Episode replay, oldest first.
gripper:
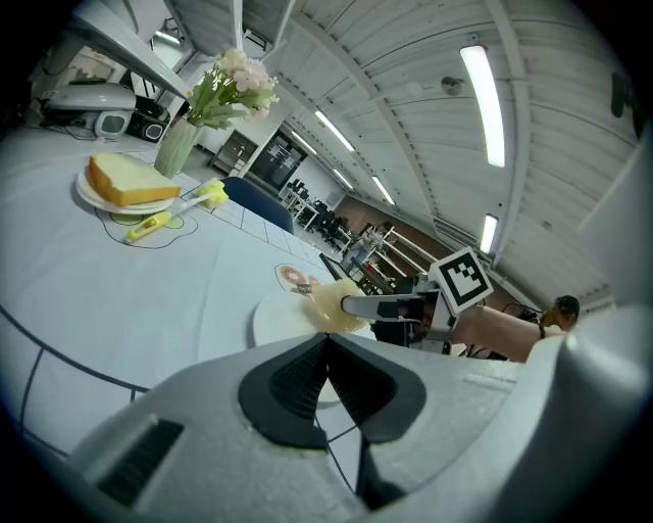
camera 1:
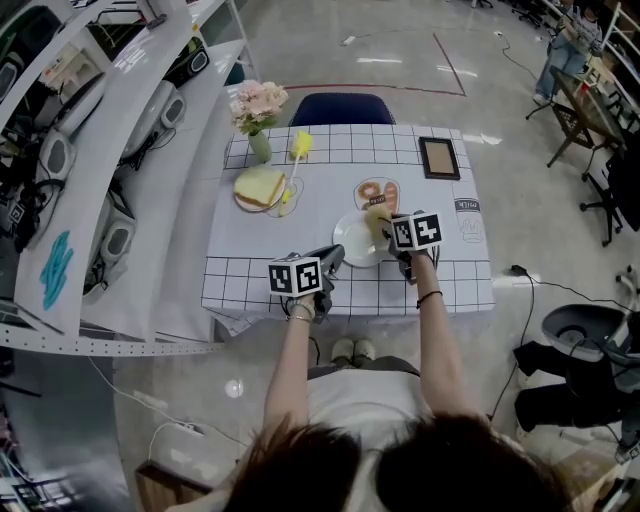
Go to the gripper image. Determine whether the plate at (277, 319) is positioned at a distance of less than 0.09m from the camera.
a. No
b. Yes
a. No
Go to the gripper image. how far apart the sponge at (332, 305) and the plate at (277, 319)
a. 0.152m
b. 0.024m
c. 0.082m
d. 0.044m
c. 0.082m
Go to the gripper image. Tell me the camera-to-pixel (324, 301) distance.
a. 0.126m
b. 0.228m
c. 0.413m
b. 0.228m
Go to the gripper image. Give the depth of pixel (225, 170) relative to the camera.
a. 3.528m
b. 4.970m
a. 3.528m
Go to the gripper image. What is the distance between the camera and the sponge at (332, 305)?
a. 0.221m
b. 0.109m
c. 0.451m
a. 0.221m
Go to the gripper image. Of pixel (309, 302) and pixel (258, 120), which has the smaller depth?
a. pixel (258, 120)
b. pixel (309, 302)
b. pixel (309, 302)
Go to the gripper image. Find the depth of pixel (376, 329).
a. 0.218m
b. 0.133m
a. 0.218m
